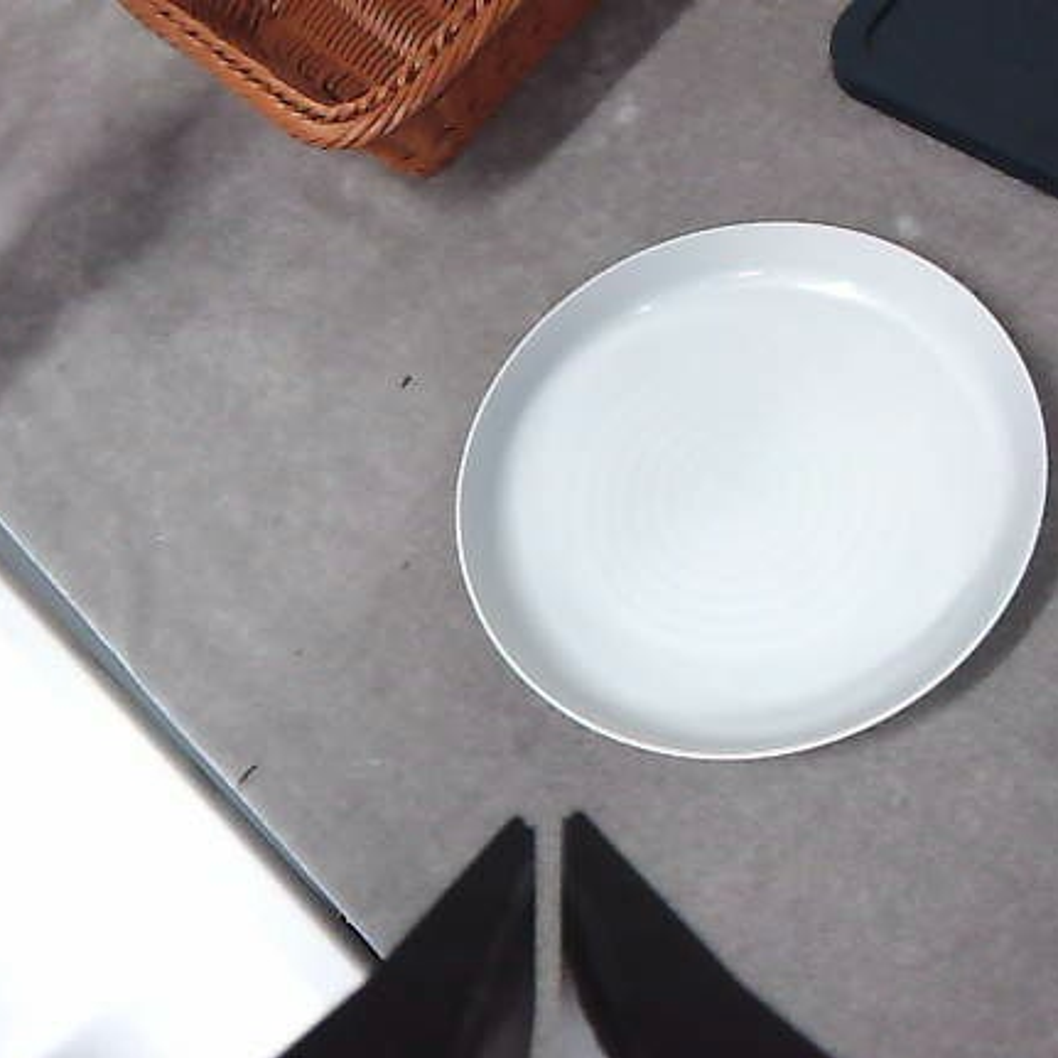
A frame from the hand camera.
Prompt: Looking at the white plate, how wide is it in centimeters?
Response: 18.5 cm

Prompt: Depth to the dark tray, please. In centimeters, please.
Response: 38.0 cm

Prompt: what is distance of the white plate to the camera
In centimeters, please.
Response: 36.6 cm

